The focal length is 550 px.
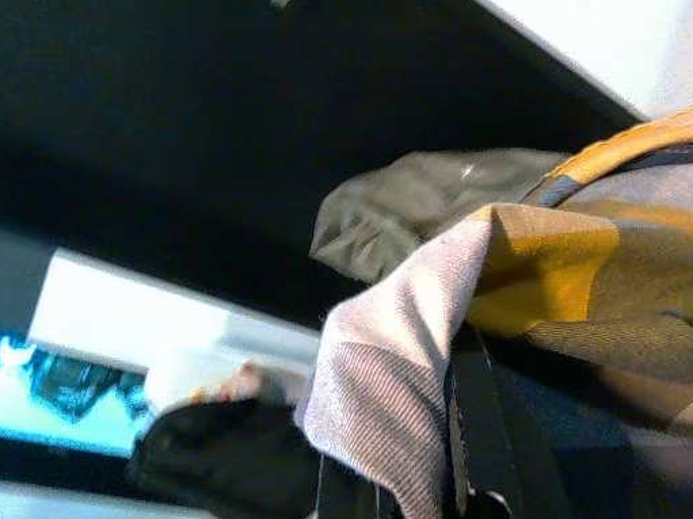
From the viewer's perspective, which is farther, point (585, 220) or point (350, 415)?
point (585, 220)

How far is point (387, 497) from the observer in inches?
2.82

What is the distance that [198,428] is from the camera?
104.1cm

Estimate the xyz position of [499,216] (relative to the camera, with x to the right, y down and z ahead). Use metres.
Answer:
(0.030, -0.009, 0.106)

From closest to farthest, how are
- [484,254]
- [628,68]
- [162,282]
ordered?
[484,254] → [628,68] → [162,282]

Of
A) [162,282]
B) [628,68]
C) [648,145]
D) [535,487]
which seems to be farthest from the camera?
[162,282]

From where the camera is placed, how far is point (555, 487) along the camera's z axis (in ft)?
0.232

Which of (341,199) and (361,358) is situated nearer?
(361,358)

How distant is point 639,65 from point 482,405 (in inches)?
40.34

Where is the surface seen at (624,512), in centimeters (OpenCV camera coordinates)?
(5.0, 4.6, 9.6)

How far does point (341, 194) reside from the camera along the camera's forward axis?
1080 millimetres

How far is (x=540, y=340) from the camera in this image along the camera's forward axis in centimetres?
11.3

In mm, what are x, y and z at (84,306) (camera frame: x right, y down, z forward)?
(-572, 103, 1221)

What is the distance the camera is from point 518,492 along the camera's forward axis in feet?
0.217

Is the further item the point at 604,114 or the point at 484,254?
the point at 604,114

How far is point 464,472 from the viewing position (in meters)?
0.070

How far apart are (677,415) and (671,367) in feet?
0.034

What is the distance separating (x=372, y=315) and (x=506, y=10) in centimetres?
89.1

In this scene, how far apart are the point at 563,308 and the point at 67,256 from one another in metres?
1.187

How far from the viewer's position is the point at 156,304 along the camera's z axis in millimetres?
1236

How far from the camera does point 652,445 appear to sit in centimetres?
10.2

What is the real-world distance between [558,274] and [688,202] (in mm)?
42
